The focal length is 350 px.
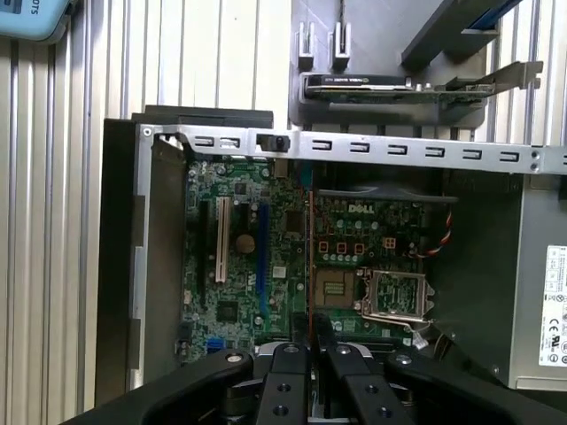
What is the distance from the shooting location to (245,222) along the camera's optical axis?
36.1cm

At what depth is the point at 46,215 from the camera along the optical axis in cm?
37.9

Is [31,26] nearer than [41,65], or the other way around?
[31,26]

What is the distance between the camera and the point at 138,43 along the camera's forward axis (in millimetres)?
367

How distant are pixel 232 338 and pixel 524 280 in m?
0.27

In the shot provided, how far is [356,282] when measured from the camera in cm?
36.3

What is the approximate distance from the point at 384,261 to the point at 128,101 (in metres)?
0.32

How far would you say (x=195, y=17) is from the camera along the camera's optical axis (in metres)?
0.37

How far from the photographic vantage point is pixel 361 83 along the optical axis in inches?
11.53

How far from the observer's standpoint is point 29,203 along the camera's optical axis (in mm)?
378

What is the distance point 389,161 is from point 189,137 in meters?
0.12

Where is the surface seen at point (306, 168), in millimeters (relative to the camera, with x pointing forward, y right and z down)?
(320, 21, -43)

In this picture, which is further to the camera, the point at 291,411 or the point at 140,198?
the point at 140,198

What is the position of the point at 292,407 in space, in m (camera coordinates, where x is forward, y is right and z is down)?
(0.080, 0.002, 0.044)

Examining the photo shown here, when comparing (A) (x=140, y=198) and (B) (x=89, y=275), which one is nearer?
(A) (x=140, y=198)

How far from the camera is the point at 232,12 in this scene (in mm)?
365

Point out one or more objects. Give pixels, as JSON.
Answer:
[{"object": "ram", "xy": [308, 248]}]

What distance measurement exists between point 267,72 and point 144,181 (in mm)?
215
